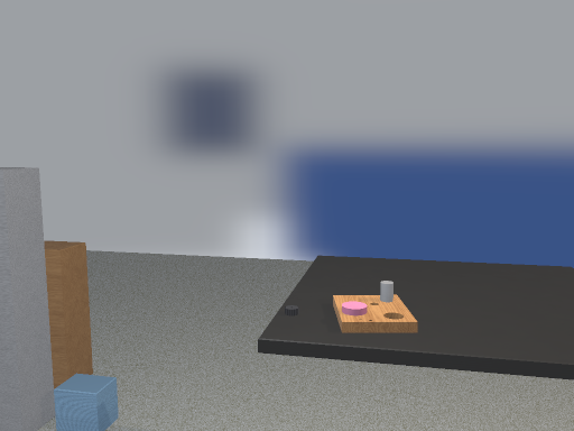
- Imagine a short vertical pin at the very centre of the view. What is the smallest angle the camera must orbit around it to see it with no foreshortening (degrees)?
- Roughly 8°.
